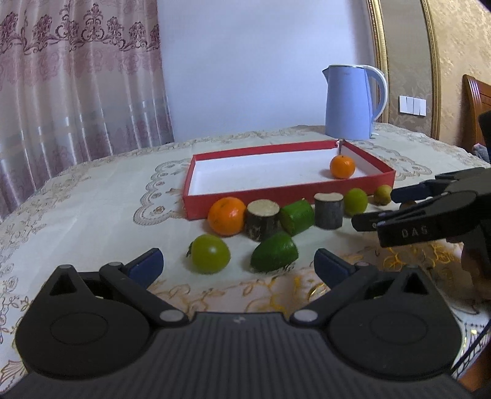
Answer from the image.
A sideways reach starts at the blue electric kettle and ends at the green tomato at (210, 254). Which image direction is that, left or right? Format: JSON
=> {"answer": "left"}
Cutting a strip off one side of this photo to lose the green tomato at (210, 254) but keep the green round fruit at (382, 193), which side should I cut, left or right? Format: JSON
=> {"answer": "left"}
If you set aside whichever of the blue electric kettle and the green tomato at (210, 254) is farther from the camera, is the blue electric kettle what remains? Format: JSON
=> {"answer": "no"}
If you kept only the pixel columns with index below width / 2, would the blue electric kettle still be visible? Format: JSON
=> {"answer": "no"}
If y coordinates were measured upward from the bottom edge of the photo, which of the blue electric kettle or the green tomato at (210, 254) would have the larger y? Format: JSON
=> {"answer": "the blue electric kettle"}
